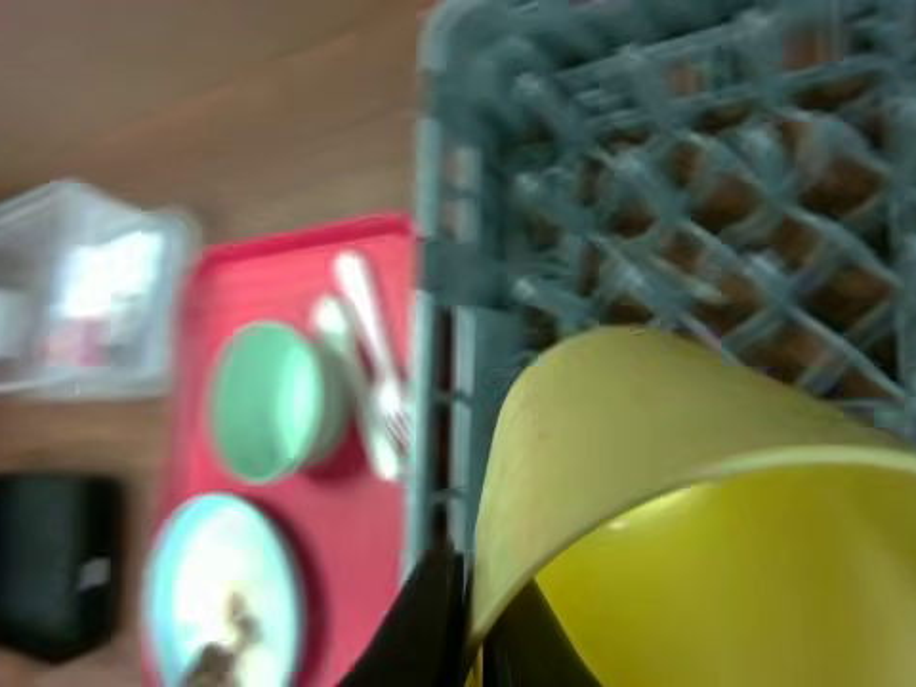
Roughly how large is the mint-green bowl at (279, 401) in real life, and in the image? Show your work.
True size ≈ 11.3 cm
Opposite edges: (279, 323), (279, 478)
Size in the image = 478 - 323 = 155 px
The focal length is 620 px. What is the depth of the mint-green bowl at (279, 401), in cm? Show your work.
Distance from the camera = focal length * true size / size in the image = 620 * 11.3 / 155 = 45.2 cm
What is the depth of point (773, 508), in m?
0.13
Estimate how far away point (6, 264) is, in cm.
74.0
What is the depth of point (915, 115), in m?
0.28
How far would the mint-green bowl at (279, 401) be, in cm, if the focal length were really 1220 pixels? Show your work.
Distance from the camera = focal length * true size / size in the image = 1220 * 11.3 / 155 = 88.9 cm
